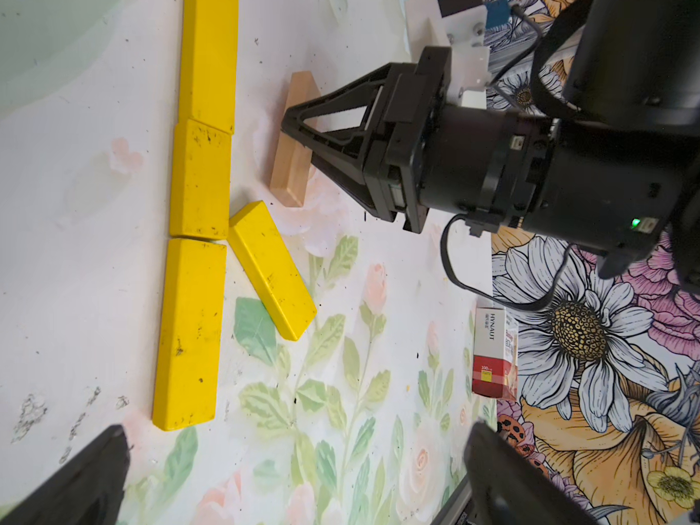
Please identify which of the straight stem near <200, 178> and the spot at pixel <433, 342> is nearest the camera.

The straight stem near <200, 178>

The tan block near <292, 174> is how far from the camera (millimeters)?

230mm

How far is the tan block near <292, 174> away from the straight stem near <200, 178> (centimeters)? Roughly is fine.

7cm

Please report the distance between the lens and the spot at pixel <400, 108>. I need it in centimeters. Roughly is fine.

19cm

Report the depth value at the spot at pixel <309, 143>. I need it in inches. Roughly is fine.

9in

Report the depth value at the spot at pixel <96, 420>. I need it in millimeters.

141mm

